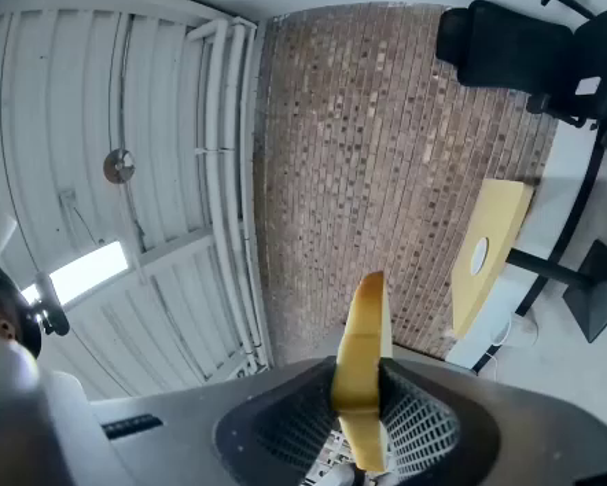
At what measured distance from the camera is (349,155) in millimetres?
1441

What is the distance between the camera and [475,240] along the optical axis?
74.5cm

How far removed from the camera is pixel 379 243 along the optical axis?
1.541 metres

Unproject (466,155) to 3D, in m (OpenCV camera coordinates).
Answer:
(0.958, -0.573, 0.981)

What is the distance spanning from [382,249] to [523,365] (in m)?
1.374

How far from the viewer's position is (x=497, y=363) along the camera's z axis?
103.1 centimetres

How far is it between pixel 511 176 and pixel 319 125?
1377 mm

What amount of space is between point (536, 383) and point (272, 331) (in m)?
3.121

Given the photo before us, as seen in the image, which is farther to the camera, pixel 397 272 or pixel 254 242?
pixel 254 242

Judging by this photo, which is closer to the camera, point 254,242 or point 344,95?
point 344,95

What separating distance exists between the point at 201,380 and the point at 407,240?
131.52 inches

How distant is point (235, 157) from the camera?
191.5 cm

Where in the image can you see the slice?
[359,343]

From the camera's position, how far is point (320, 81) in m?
1.359

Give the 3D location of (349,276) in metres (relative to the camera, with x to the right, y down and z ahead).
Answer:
(0.410, 0.305, 1.829)

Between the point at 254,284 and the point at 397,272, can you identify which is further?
the point at 254,284

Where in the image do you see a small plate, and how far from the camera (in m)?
(478, 250), 0.640 m

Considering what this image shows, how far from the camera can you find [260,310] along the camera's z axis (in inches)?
107.59

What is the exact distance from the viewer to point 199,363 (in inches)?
103.15
